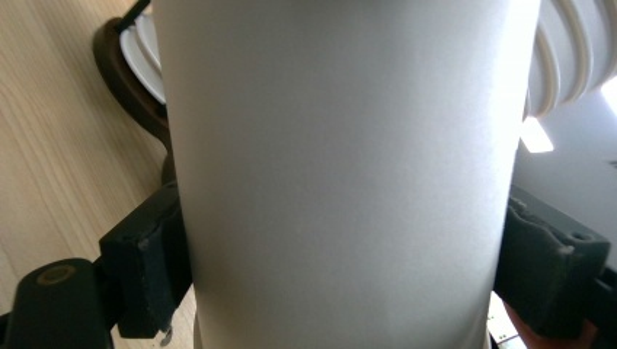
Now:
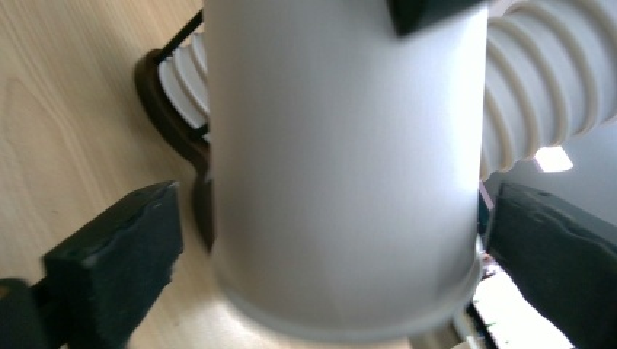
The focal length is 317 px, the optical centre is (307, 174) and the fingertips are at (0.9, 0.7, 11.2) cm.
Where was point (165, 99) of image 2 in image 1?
[128, 71]
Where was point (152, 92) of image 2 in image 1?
[113, 63]
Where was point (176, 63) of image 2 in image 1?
[140, 32]
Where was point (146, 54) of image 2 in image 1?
[106, 22]
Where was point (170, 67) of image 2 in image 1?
[134, 36]
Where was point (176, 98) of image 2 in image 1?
[141, 69]
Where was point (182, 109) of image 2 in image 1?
[148, 82]
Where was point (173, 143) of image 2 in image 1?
[140, 119]
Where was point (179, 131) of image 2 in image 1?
[145, 106]
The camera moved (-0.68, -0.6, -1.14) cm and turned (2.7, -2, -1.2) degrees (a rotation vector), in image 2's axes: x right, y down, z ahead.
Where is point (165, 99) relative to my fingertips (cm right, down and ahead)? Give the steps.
Same point in image 1: (128, 71)
Lens distortion: small
Without the rotation = (128, 71) rotated by (-2.7, 2, 1.2) degrees = (147, 86)
Parallax in x = 147 − 165 = -18 px
Pixels from centre = 147 − 307 = -160 px
Depth = (focal length × move right − pixels from centre × move ahead) ÷ parallax = (317 × (-0.68) − (-160) × (-1.14)) ÷ (-18) = (-215.56 − 182.4) ÷ (-18) = -397.96 ÷ (-18) = 22.1 cm
Right of the camera = (x − centre x) × depth ÷ focal length = (165 − 307) × 22.1 ÷ 317 = -9.9 cm
Down from the camera = (y − centre y) × depth ÷ focal length = (99 − 174) × 22.1 ÷ 317 = -5.2 cm
From the fingertips = (right, down, depth) − fingertips = (-9.9, -5.2, 22.1) − (0.9, 0.7, 11.2) = (-10.8, -5.9, 10.9) cm
Would closing now pinch that exact spot? no
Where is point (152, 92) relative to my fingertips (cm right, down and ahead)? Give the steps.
Same point in image 1: (113, 63)
Lens distortion: small
Without the rotation = (113, 63) rotated by (-2.7, 2, 1.2) degrees = (133, 78)
Parallax in x = 133 − 152 = -19 px
Pixels from centre = 133 − 307 = -174 px
Depth = (focal length × move right − pixels from centre × move ahead) ÷ parallax = (317 × (-0.68) − (-174) × (-1.14)) ÷ (-19) = (-215.56 − 198.36) ÷ (-19) = -413.92 ÷ (-19) = 21.8 cm
Right of the camera ≈ -10.8 cm
Down from the camera ≈ -5.7 cm
From the fingertips = (right, down, depth) − fingertips = (-10.8, -5.7, 21.8) − (0.9, 0.7, 11.2) = (-11.7, -6.4, 10.6) cm
Would closing now pinch that exact spot? no
